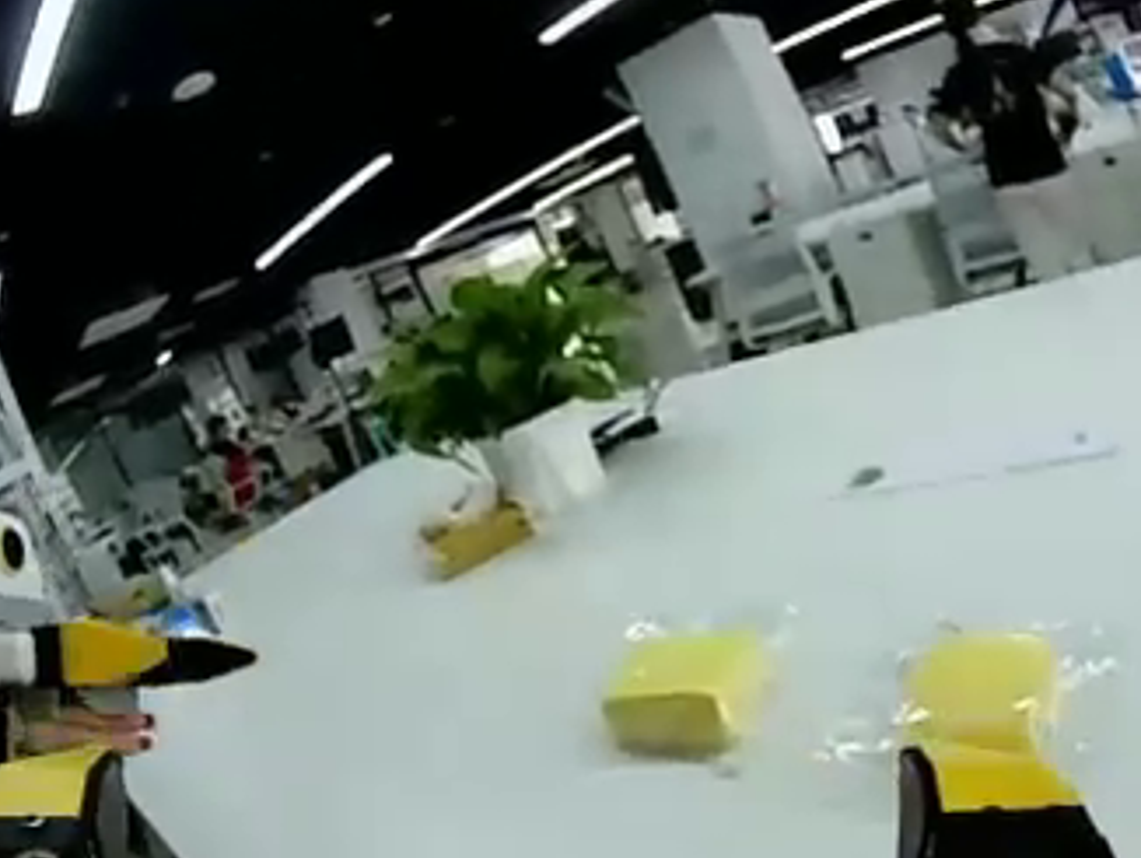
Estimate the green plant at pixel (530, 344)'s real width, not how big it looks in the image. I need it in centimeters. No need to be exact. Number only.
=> 19
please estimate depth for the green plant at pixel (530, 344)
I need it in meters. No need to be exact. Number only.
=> 0.94
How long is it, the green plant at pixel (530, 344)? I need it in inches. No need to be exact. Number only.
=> 14
